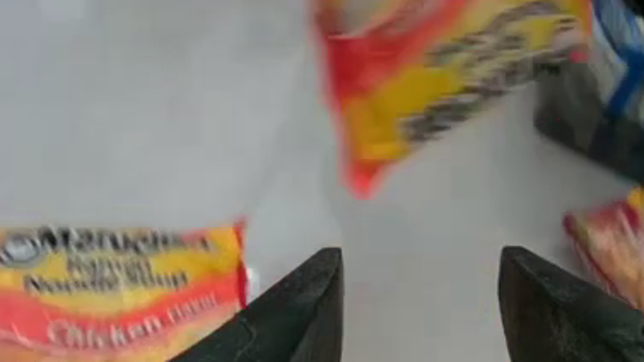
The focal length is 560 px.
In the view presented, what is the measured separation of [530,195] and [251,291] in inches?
9.94

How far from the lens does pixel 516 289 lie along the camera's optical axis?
9.3 cm

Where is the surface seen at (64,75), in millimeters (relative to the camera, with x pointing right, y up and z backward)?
(-173, 71, -391)

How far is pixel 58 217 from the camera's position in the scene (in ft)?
1.038

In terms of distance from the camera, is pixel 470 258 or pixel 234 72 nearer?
pixel 470 258

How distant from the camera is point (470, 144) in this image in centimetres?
46.9

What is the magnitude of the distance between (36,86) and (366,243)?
238 millimetres

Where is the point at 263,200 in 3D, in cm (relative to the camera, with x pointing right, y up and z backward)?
(-3.7, -1.3, -36.4)

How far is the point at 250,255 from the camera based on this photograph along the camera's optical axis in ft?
1.095

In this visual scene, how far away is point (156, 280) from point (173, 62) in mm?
214

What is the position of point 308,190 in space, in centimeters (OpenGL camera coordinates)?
(-0.8, -0.6, -38.1)

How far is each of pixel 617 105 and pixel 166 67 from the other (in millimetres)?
373

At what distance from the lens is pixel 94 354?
240mm

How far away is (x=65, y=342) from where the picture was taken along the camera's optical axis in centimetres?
24.1

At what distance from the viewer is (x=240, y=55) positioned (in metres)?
0.461

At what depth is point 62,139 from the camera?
35.3 centimetres

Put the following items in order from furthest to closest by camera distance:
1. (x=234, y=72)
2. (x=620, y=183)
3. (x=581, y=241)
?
1. (x=620, y=183)
2. (x=234, y=72)
3. (x=581, y=241)

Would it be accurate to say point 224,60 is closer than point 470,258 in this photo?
No

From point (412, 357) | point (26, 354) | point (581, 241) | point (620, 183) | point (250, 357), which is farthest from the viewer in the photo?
point (620, 183)

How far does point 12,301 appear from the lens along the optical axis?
0.248 meters

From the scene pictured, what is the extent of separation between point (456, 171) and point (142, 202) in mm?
238

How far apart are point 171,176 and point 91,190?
1.84 inches

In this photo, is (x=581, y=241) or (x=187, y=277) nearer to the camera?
(x=187, y=277)
